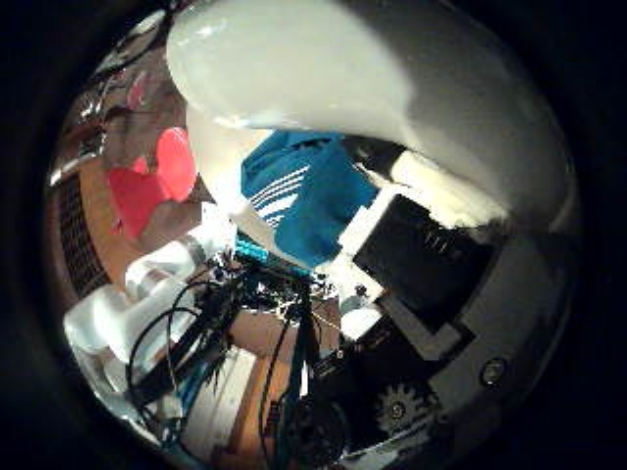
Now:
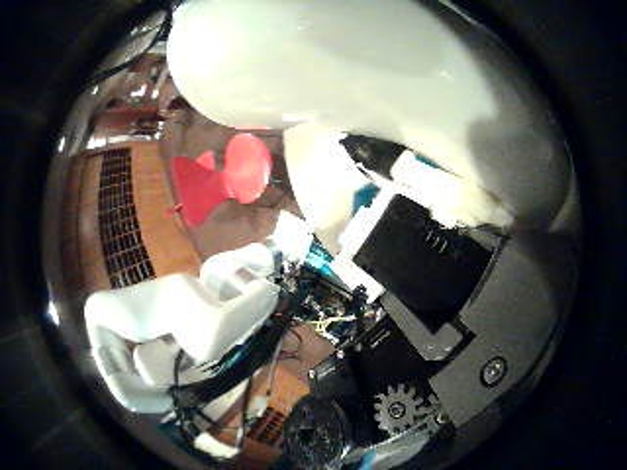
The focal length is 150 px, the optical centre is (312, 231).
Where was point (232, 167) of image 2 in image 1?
[164, 167]
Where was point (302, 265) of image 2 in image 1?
[234, 255]
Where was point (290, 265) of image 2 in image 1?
[223, 257]
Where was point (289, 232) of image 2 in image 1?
[212, 222]
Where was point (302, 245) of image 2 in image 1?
[228, 234]
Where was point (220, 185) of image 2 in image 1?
[156, 186]
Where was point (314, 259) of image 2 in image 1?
[243, 247]
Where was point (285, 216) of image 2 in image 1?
[205, 206]
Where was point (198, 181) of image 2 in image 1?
[133, 189]
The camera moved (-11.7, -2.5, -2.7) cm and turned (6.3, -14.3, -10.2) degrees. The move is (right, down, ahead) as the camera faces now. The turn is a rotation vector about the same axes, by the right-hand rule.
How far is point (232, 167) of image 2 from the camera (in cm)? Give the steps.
In image 1: (164, 167)
Lens distortion: too large to triangulate
Depth ~ 96.7 cm
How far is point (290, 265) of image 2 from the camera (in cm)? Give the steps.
In image 1: (223, 257)
Lens distortion: too large to triangulate
Depth ~ 54.3 cm
